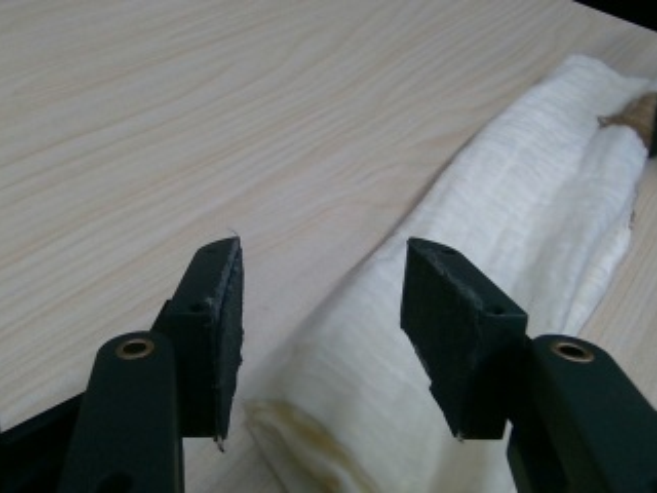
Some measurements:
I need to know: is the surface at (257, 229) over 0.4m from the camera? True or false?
False

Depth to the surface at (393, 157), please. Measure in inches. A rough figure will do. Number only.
9

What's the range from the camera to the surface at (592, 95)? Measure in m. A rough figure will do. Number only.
0.29

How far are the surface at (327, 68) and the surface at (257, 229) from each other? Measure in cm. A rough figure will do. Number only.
14

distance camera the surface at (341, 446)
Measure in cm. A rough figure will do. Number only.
14

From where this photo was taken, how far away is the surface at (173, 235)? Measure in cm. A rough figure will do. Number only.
18

